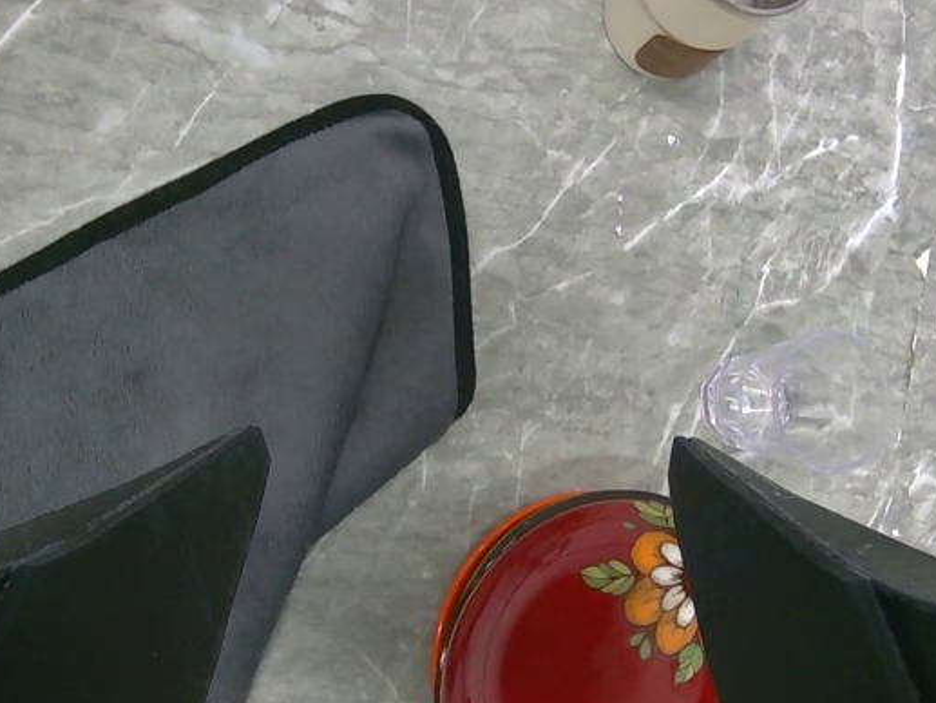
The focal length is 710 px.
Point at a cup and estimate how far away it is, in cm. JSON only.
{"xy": [808, 401], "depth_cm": 39.4}
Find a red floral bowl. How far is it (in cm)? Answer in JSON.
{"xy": [574, 685], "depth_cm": 31.0}
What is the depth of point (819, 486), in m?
0.394
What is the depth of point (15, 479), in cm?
28.0
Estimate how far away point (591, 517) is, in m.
0.308
